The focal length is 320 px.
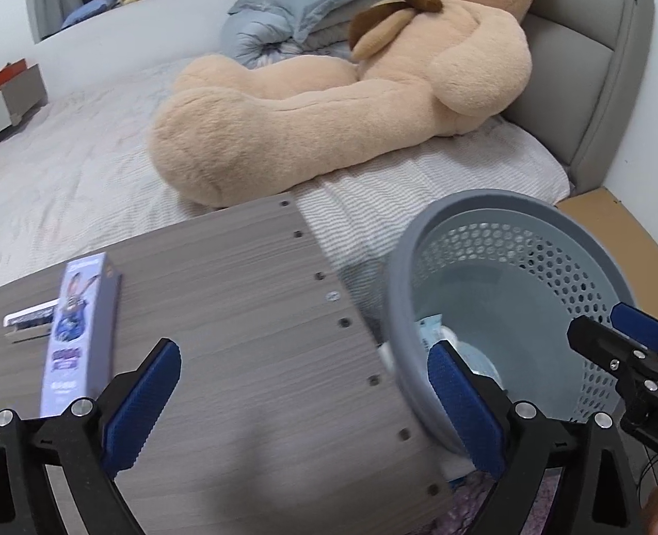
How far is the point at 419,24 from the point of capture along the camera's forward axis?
1.786 ft

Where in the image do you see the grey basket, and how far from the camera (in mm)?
[408,320], 198 mm

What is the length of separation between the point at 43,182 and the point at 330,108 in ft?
2.331

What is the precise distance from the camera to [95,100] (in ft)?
2.971

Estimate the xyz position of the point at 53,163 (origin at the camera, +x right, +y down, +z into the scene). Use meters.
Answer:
(-0.738, -0.276, 0.577)

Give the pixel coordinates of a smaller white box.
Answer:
(28,322)

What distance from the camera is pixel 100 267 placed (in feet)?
0.691

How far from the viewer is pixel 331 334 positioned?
22.2cm

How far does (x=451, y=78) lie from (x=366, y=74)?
0.932 ft

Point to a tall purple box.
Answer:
(80, 326)

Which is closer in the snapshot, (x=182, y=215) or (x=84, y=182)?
(x=182, y=215)

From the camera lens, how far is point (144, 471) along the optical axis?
0.146 m

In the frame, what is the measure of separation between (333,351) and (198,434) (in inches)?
4.21

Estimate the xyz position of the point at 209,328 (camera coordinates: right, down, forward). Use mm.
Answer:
(-88, 46, 220)

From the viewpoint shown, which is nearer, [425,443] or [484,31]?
[425,443]

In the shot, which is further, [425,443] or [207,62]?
[207,62]

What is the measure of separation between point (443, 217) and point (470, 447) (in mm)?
230

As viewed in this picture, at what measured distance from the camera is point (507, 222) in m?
0.303

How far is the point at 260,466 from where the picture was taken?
0.160m

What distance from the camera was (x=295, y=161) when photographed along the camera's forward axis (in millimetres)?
433
